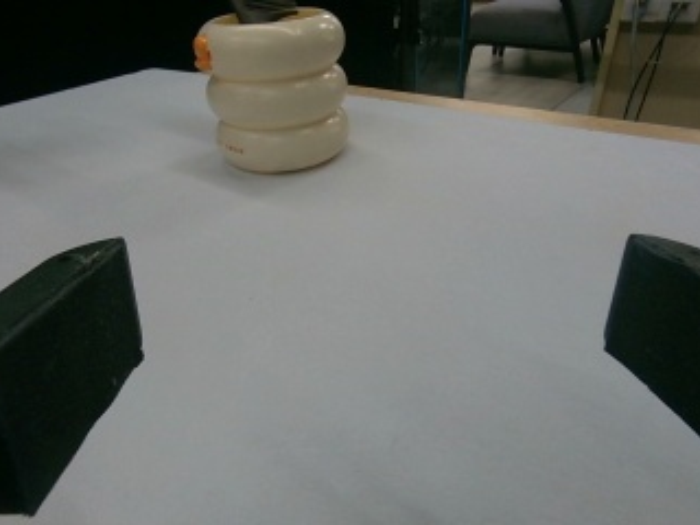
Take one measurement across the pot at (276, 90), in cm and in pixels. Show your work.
Real size ≈ 9.7 cm
Edge pixels: (206, 86), (346, 86)
Size in the image = 346 - 206 = 140 px
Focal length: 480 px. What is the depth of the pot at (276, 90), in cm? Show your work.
Distance = focal length * real size / size in the image = 480 * 9.7 / 140 = 33.3 cm
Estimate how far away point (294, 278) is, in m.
0.24
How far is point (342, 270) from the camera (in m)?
0.24
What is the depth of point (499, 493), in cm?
14.1
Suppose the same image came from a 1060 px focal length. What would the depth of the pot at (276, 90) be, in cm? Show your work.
Distance = focal length * real size / size in the image = 1060 * 9.7 / 140 = 73.4 cm
